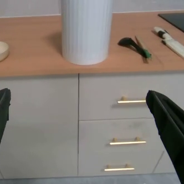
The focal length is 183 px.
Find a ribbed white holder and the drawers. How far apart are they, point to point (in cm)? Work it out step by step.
Ribbed white holder: pixel (86, 30), depth ≈ 43.1 cm
Drawers: pixel (133, 122), depth ≈ 63.2 cm
Difference in the image plane ≈ 30.4 cm
Depth difference = 63.2 - 43.1 = 20.1 cm
Distance = √(difference in the image plane² + depth difference²) = √(30.4² + 20.1²) = 36.4 cm
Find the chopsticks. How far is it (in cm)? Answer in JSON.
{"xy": [141, 46], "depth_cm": 55.6}
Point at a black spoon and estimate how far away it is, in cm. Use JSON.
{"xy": [125, 41], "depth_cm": 56.1}
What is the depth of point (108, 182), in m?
0.927
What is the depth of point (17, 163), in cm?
78.8
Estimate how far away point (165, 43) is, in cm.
58.0
